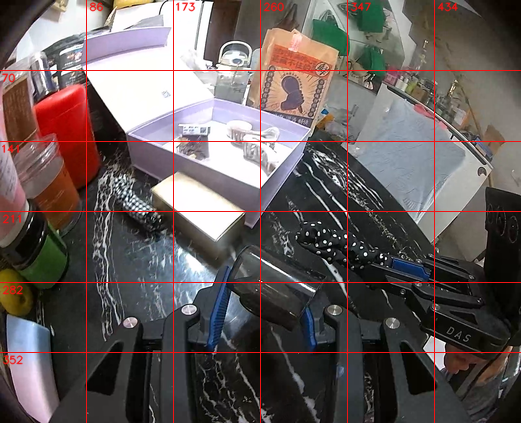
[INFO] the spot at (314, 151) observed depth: 40.4 cm.
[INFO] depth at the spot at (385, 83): 118.6 cm.
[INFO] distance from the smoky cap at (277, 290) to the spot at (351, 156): 45.4 cm.
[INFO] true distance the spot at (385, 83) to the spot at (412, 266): 189.7 cm.
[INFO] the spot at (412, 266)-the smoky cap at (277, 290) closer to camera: The smoky cap at (277, 290).
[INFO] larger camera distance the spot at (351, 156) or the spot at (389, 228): The spot at (351, 156).
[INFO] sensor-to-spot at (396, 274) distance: 12.3 cm.
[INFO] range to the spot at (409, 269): 13.5 cm.
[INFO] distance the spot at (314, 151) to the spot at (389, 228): 22.4 cm.
